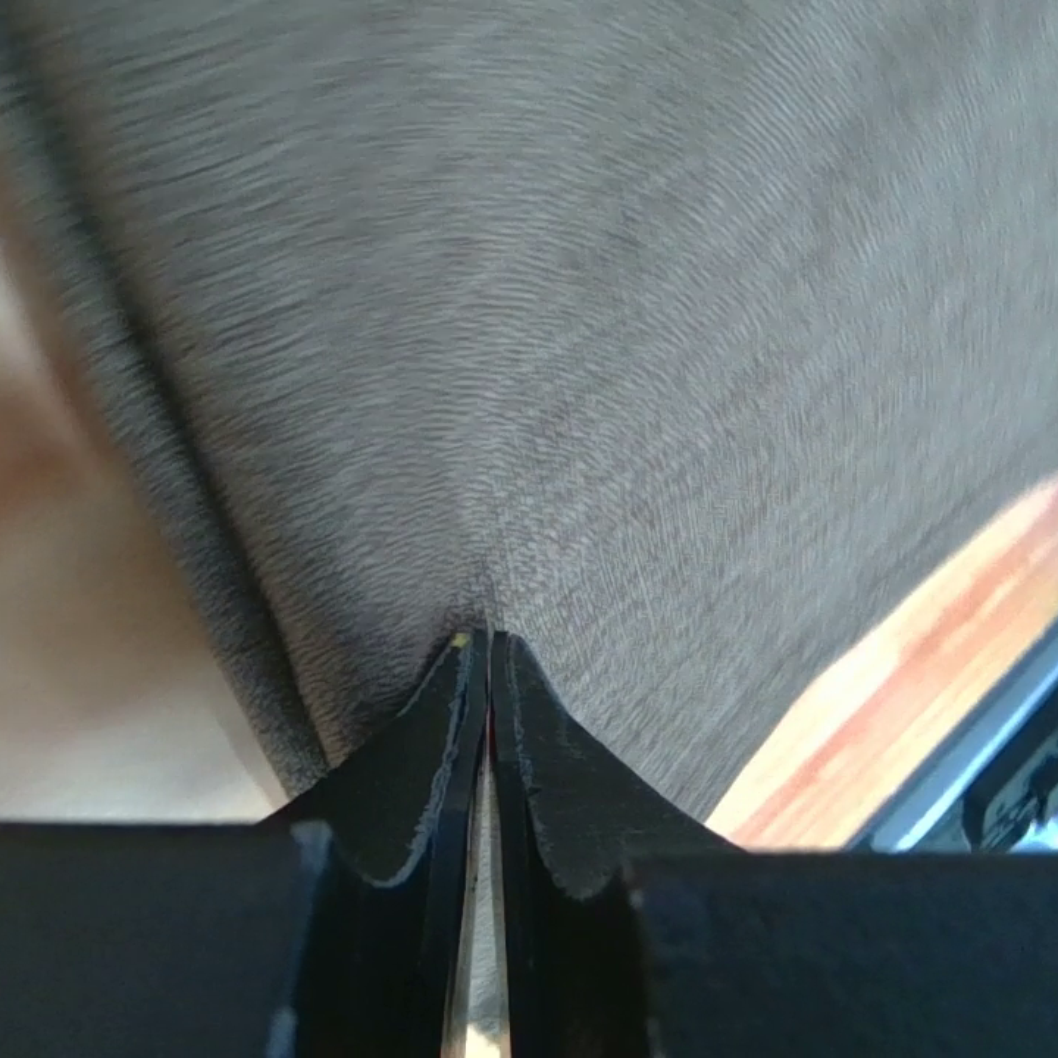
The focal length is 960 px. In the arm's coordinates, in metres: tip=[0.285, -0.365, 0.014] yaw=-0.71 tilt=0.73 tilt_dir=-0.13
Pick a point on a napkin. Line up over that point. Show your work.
Napkin: at (597, 287)
Going straight down, the gripper lands at: (463, 641)
Gap right in the image: about 0.022 m
Gap up in the image: about 0.054 m
Image right, in the arm's axes = (cos(yaw), sin(yaw)) = (cos(-0.71), sin(-0.71)) = (0.758, -0.652)
Image up, in the arm's axes = (-sin(yaw), cos(yaw)) = (0.652, 0.758)
Move = gap right * image right + gap up * image up = 0.022 * (0.758, -0.652) + 0.054 * (0.652, 0.758) = (0.052, 0.027) m
Target = tip + move = (0.285, -0.365) + (0.052, 0.027) = (0.337, -0.338) m
Distance to move = sqrt(0.052^2 + 0.027^2) = 0.059 m
Lined up already (within 0.02 m)? 0.059 >= 0.02, so no
